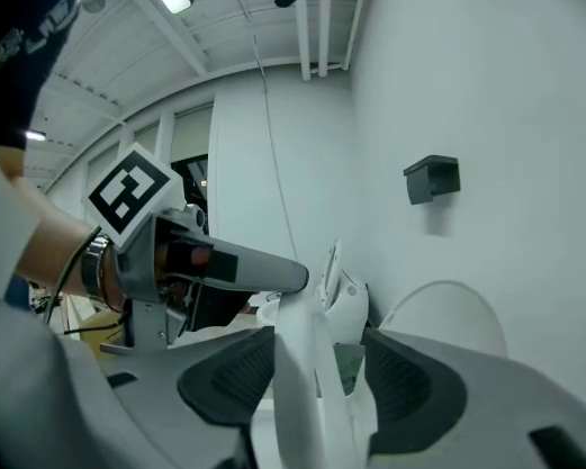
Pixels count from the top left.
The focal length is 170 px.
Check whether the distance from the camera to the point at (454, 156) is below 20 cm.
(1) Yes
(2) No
2
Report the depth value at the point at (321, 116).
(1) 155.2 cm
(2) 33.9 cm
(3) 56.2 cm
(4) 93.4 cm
1
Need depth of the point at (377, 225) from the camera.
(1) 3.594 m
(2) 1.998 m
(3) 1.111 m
3
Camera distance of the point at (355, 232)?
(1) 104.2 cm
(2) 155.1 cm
2
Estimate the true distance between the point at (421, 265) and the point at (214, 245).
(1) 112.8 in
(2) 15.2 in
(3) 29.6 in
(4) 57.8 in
3
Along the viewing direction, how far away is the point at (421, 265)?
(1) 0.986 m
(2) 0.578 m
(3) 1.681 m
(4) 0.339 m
2
